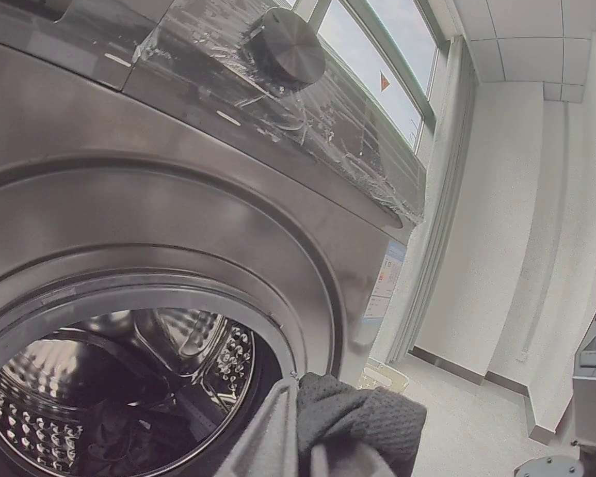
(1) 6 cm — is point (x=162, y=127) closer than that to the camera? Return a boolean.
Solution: false
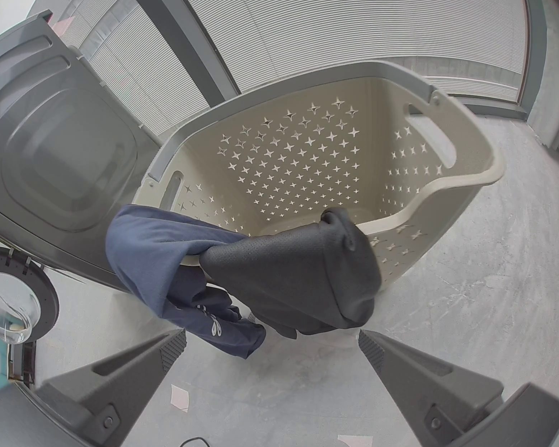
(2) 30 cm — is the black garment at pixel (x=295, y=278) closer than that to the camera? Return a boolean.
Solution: true
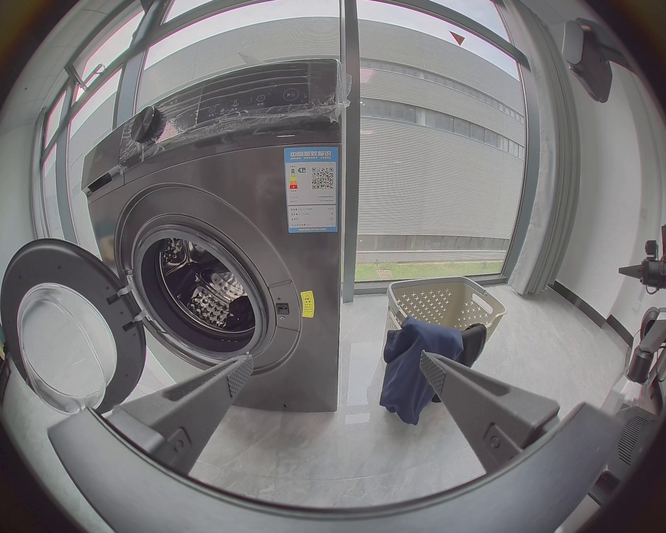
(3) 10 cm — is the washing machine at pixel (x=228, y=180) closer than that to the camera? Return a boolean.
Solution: false
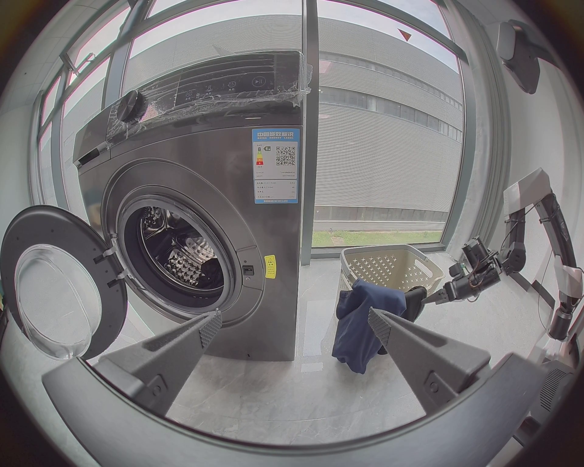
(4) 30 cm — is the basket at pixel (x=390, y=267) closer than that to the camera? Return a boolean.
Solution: false
